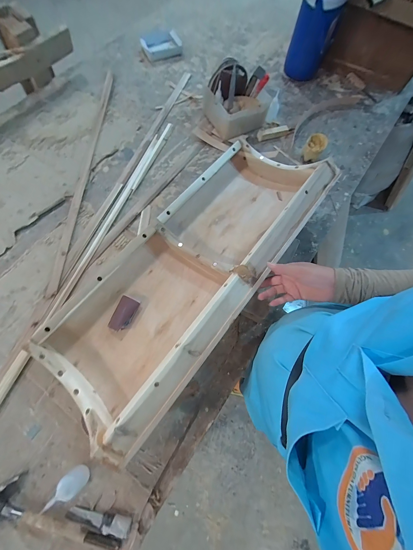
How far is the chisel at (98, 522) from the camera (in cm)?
38.5
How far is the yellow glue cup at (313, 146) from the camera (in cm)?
66.9
